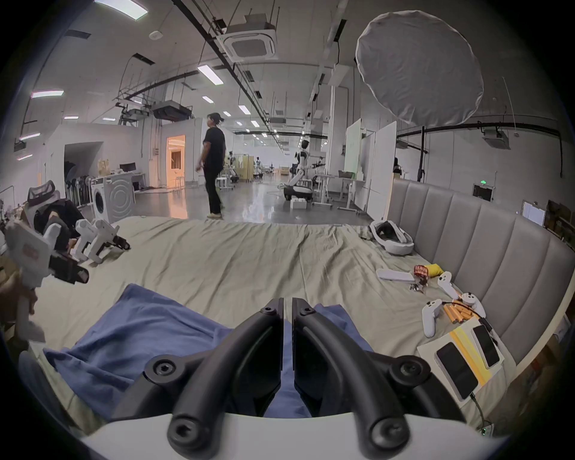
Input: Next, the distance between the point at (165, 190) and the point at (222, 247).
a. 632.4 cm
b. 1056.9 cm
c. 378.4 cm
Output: a. 632.4 cm
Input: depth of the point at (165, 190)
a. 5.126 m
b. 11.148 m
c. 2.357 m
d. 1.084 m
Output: a. 5.126 m
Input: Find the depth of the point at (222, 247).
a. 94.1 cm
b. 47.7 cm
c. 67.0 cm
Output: c. 67.0 cm
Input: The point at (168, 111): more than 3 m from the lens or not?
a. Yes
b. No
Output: a. Yes
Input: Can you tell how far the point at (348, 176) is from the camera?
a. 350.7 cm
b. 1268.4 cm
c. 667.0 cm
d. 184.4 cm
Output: a. 350.7 cm
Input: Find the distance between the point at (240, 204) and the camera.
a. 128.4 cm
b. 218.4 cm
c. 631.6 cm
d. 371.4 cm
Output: d. 371.4 cm
